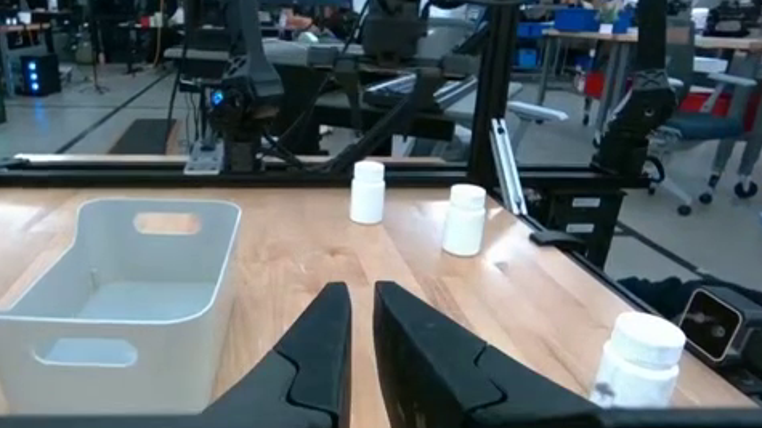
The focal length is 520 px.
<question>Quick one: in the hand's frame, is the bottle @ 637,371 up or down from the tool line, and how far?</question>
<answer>It's 13.0 cm down in the gripper's frame.</answer>
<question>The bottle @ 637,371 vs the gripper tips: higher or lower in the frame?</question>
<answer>In the frame, the bottle @ 637,371 appears lower than the gripper tips.</answer>
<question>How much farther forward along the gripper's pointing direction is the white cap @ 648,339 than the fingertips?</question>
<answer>Looks like 14.7 cm.</answer>
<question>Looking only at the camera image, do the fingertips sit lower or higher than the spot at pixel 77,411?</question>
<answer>The fingertips are higher in the camera image.</answer>
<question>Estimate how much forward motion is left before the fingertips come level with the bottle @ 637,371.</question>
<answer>14.5 cm more.</answer>
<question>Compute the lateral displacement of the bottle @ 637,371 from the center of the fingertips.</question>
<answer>About 17.4 cm right, I think.</answer>
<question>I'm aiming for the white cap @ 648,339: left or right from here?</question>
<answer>Right, as far as I can tell.</answer>
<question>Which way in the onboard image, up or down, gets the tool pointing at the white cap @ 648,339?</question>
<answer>Go down.</answer>
